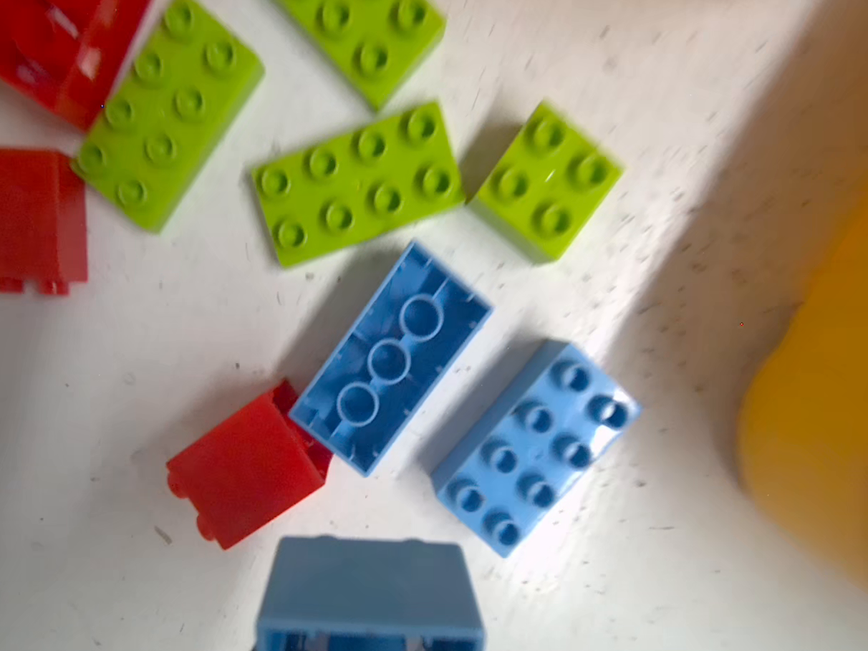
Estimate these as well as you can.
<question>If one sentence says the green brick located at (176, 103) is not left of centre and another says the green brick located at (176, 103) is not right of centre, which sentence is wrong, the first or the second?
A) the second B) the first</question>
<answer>B) the first</answer>
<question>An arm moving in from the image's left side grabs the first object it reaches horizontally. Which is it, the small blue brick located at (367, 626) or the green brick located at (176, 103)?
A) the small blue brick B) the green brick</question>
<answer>B) the green brick</answer>
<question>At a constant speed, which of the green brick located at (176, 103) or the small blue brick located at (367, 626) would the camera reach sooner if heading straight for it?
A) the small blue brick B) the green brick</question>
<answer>A) the small blue brick</answer>
